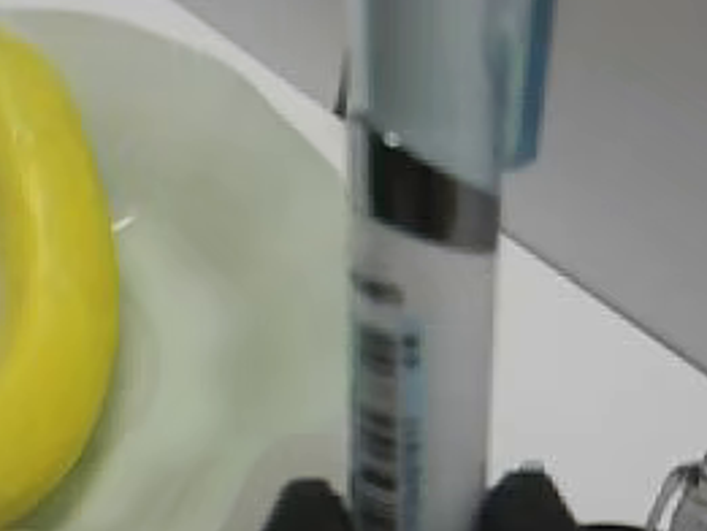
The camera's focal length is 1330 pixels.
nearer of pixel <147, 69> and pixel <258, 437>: pixel <258, 437>
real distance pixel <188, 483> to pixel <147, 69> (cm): 15.1
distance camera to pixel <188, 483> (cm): 37.7
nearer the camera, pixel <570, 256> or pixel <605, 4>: pixel <605, 4>
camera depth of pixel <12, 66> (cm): 43.7
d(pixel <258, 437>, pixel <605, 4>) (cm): 16.9
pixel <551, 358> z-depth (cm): 45.2
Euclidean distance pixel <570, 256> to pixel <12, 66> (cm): 20.0
